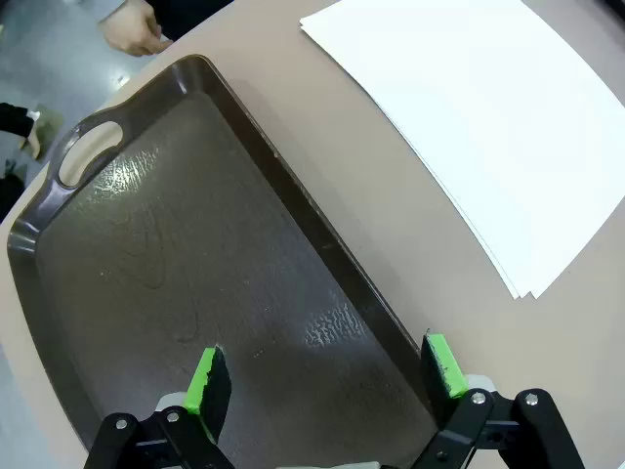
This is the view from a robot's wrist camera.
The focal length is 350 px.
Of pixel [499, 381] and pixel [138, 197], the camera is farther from pixel [138, 197].
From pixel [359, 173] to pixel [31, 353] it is 38.1 cm.
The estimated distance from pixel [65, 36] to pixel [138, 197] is 221.9 cm.
